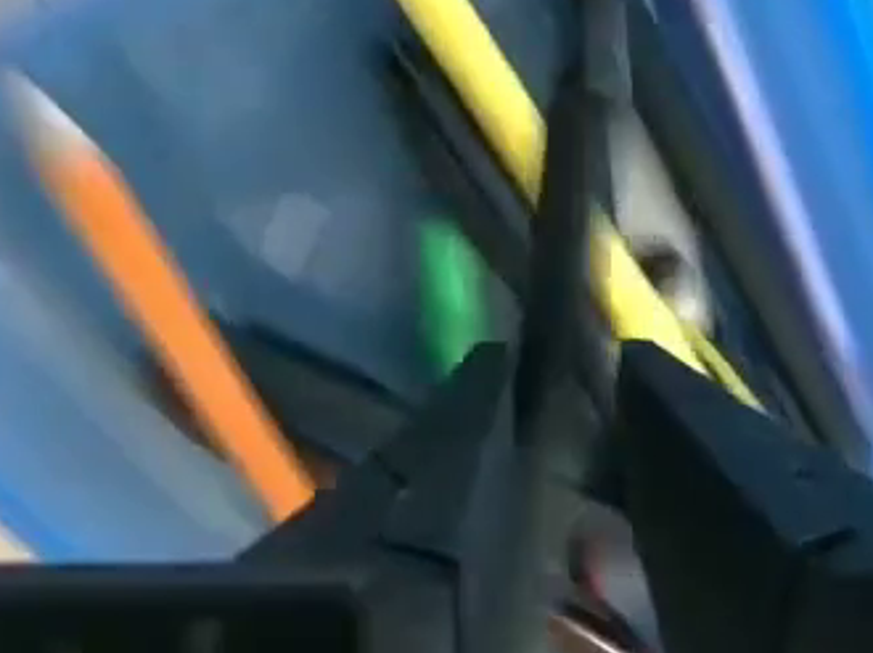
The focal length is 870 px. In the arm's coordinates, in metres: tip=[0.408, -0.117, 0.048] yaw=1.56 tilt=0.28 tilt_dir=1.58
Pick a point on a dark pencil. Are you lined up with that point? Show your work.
Dark pencil: at (570, 167)
Where the gripper would land: (496, 269)
Gap right in the image ~ 0.011 m
Gap up in the image ~ 0.018 m
Image right, in the arm's axes = (cos(yaw), sin(yaw)) = (cos(1.56), sin(1.56)) = (0.011, 1.000)
Image up, in the arm's axes = (-sin(yaw), cos(yaw)) = (-1.000, 0.011)
Move = gap right * image right + gap up * image up = 0.011 * (0.011, 1.000) + 0.018 * (-1.000, 0.011) = (-0.018, 0.011) m
New position = tip + move = (0.408, -0.117) + (-0.018, 0.011) = (0.390, -0.106) m
Length of the move = sqrt((-0.018)**2 + 0.011**2) = 0.021 m
Lined up (within 0.02 m)? 0.021 >= 0.02, so no
